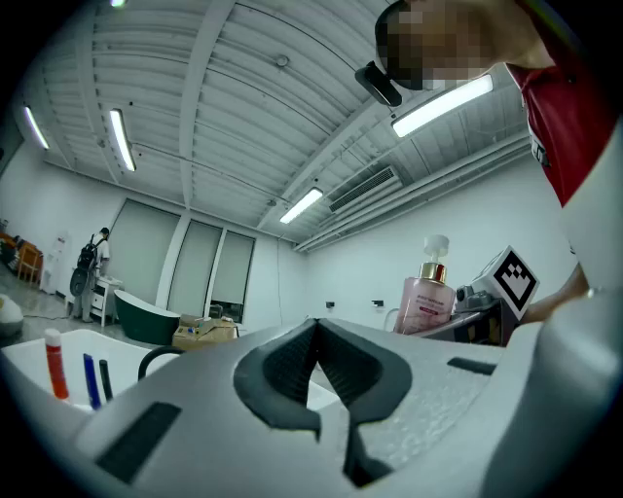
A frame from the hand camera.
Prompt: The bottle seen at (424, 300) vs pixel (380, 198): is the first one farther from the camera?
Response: No

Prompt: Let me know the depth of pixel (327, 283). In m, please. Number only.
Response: 3.594

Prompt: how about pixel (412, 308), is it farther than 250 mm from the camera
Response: No

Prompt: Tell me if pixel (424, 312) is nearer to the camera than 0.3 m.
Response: Yes

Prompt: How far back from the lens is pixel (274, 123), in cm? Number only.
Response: 148.0

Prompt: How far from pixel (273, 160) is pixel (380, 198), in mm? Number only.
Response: 1903

